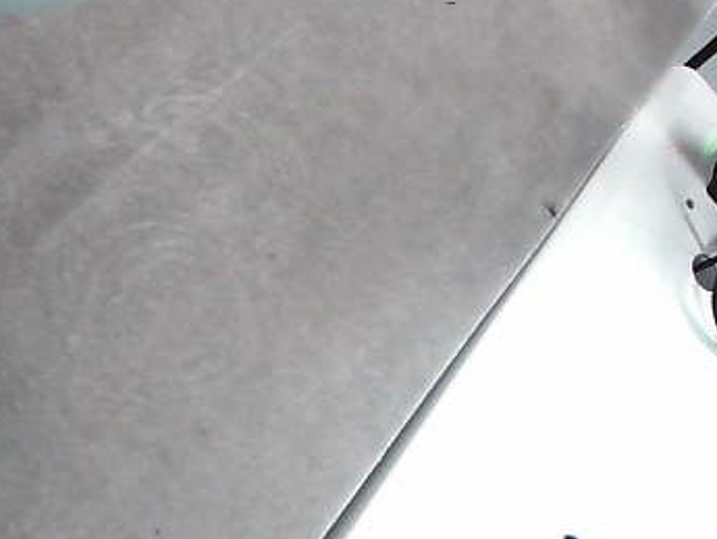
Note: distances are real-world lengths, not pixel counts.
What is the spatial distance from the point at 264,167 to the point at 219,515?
0.135 m

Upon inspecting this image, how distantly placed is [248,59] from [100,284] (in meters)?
0.116

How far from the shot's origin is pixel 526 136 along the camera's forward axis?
45.3 centimetres

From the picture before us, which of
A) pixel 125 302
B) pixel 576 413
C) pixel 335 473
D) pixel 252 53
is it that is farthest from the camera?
pixel 576 413

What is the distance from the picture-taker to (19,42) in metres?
0.335

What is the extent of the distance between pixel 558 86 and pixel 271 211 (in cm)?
18.2

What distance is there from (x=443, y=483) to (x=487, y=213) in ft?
0.412

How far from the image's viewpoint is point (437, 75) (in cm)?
43.5

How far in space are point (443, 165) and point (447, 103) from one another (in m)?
0.032

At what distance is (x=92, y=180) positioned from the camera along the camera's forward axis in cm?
33.3

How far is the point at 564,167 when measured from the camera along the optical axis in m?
0.460

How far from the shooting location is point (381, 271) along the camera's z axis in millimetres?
387

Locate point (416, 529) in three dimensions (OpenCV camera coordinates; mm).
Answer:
(22, 100, 358)

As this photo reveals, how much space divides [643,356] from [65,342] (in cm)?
27.1

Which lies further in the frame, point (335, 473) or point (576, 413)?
point (576, 413)

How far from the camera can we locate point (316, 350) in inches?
14.16

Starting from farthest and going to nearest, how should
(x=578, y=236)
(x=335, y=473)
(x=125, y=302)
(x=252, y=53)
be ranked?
(x=578, y=236)
(x=252, y=53)
(x=335, y=473)
(x=125, y=302)

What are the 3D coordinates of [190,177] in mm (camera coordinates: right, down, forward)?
(-63, -34, 354)

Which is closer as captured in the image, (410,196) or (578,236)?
(410,196)

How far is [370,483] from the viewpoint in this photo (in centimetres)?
35.7

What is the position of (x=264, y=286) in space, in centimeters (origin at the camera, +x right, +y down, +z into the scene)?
(-3.5, 0.6, 35.6)

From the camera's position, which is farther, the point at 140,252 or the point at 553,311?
the point at 553,311

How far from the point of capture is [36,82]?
0.334 m
